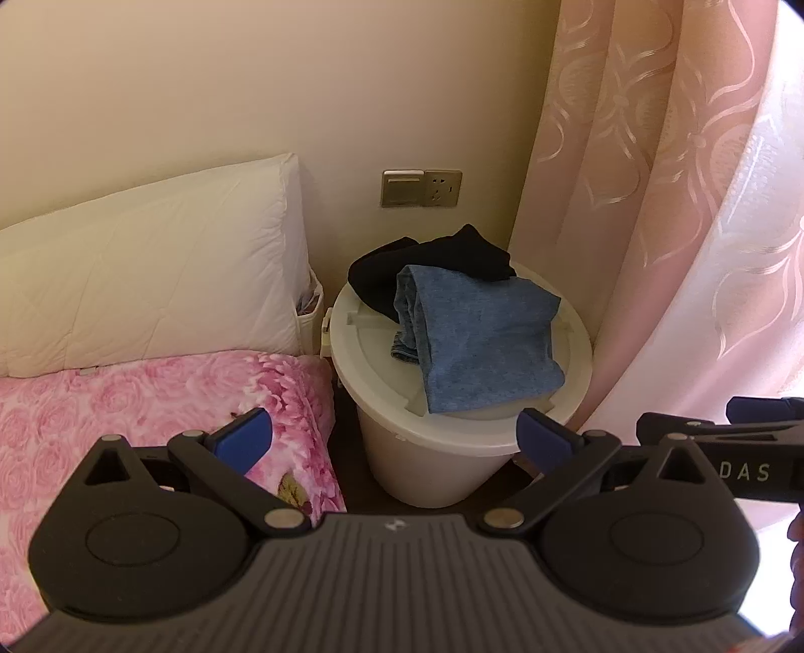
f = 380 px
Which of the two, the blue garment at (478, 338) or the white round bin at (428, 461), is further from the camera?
The white round bin

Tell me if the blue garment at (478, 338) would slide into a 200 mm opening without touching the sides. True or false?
False

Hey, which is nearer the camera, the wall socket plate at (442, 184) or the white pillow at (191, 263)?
The white pillow

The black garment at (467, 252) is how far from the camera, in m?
About 0.558 m

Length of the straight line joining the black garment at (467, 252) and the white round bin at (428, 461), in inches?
About 14.9 in

